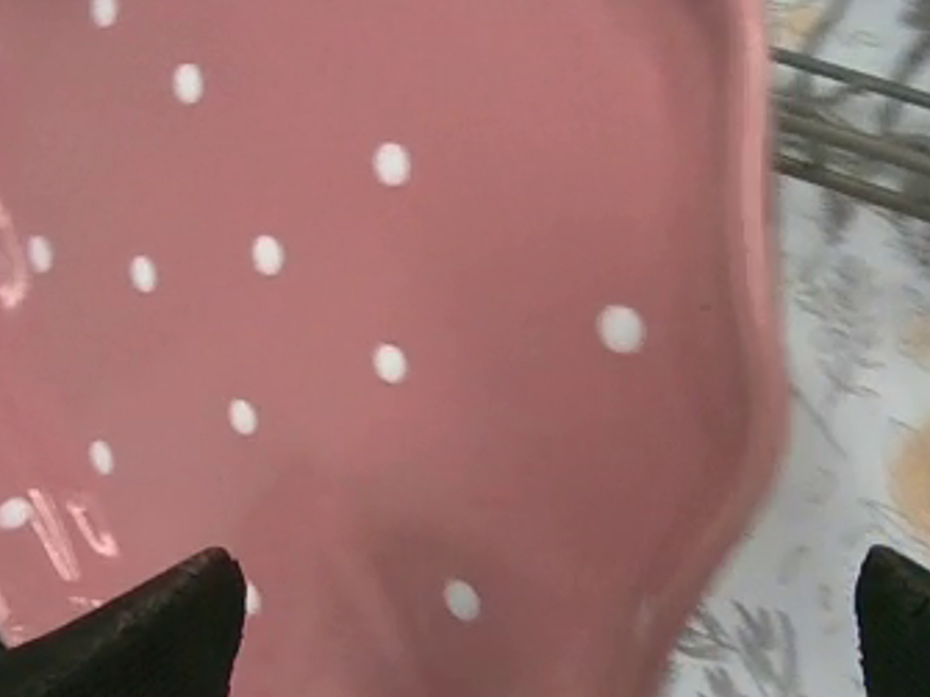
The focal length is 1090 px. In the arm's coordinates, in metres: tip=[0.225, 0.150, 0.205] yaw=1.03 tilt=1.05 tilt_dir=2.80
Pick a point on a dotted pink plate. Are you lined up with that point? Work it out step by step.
Dotted pink plate: at (312, 237)
Going straight down, the gripper lands at: (564, 572)
Gap right in the image ≈ -0.041 m
Gap up in the image ≈ 0.052 m
Image right, in the arm's axes = (cos(yaw), sin(yaw)) = (cos(1.03), sin(1.03)) = (0.515, 0.857)
Image up, in the arm's axes = (-sin(yaw), cos(yaw)) = (-0.857, 0.515)
Move = gap right × image right + gap up × image up = -0.041 × (0.515, 0.857) + 0.052 × (-0.857, 0.515) = (-0.066, -0.008) m
Goal = tip + move = (0.225, 0.150) + (-0.066, -0.008) = (0.159, 0.142) m
Distance to move = √((-0.066)² + (-0.008)²) = 0.066 m
Lined up (within 0.02 m)? 0.066 ≥ 0.02, so no
